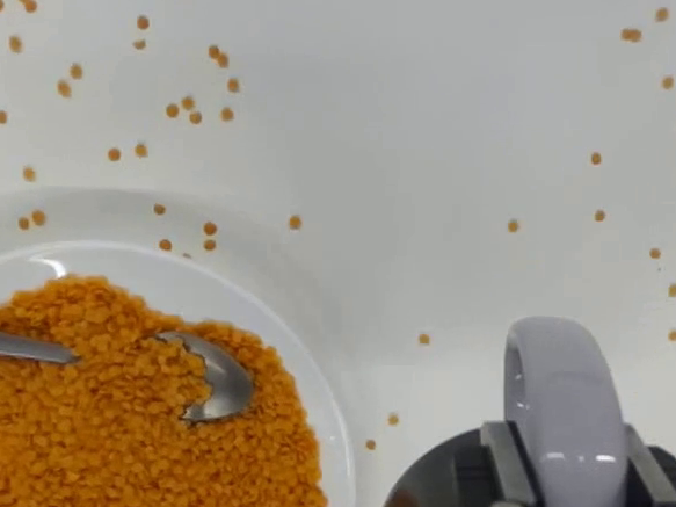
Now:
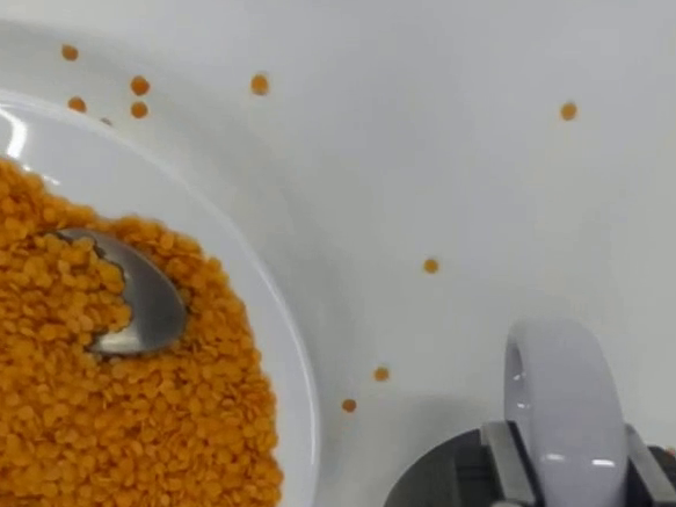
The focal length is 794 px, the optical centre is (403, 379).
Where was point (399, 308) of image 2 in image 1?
[403, 371]
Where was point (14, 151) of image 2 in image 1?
[124, 281]
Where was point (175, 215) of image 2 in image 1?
[241, 317]
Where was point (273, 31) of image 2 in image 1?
[302, 185]
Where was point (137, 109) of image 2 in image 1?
[208, 245]
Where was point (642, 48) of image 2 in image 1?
[561, 179]
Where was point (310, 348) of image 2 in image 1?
[340, 405]
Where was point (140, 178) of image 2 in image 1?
[216, 293]
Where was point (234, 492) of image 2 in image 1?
out of view
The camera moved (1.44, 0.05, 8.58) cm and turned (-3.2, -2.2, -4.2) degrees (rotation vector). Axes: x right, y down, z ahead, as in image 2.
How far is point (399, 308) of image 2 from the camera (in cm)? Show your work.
Match in image 1: (403, 371)
Lens distortion: small
With the camera's turn undone = (403, 371) rotated by (3.2, 2.2, 4.2) degrees = (436, 328)
Parallax in x = 436 - 399 = 37 px
Pixels from centre = 436 - 403 = 33 px
Depth = (focal length * move right - pixels from centre * move ahead) / parallax = (794 * 1.44 - 33 * 8.58) / 37 = (1143.36 - 283.14) / 37 = 860.22 / 37 = 23.2 cm
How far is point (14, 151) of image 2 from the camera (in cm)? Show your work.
Match in image 1: (124, 281)
Lens distortion: small
With the camera's turn undone = (124, 281) rotated by (3.2, 2.2, 4.2) degrees = (165, 218)
Parallax in x = 165 - 14 = 151 px
Pixels from centre = 165 - 403 = -238 px
Depth = (focal length * move right - pixels from centre * move ahead) / parallax = (794 * 1.44 - (-238) * 8.58) / 151 = (1143.36 - (-2042.04)) / 151 = 3185.4 / 151 = 21.1 cm
